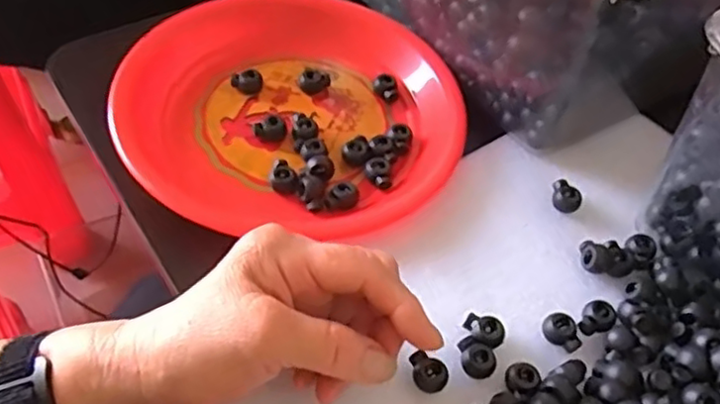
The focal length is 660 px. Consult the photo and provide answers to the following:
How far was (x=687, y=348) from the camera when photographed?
1.121 ft

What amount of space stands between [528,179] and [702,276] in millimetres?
118

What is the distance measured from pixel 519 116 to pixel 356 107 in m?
0.114

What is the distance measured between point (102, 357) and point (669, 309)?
301 millimetres

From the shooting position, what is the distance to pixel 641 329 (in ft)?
1.163

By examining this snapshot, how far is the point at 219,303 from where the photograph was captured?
27.9cm

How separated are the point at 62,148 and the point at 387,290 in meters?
1.229

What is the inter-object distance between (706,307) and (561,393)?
114 mm

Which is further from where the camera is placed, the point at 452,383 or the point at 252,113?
the point at 252,113

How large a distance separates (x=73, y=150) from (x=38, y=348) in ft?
3.769

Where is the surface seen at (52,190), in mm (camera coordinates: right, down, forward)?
(-497, -18, 1049)

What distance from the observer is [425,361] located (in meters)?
0.336

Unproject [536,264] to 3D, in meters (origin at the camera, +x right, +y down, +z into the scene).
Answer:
(0.105, 0.038, 0.396)

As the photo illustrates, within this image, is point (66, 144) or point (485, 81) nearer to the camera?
point (485, 81)

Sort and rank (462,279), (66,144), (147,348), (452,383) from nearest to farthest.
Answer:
1. (147,348)
2. (452,383)
3. (462,279)
4. (66,144)

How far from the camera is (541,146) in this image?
0.453 meters

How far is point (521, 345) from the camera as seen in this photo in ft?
1.176

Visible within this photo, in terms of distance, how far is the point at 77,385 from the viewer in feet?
0.938

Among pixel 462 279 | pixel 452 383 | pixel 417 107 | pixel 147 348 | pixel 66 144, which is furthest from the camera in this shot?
pixel 66 144

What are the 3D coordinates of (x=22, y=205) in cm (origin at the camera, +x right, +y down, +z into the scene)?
(-54.2, 0.6, 103.9)

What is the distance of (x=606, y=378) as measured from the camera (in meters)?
0.342

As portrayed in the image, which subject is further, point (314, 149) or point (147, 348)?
point (314, 149)

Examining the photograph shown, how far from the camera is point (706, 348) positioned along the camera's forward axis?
342 millimetres
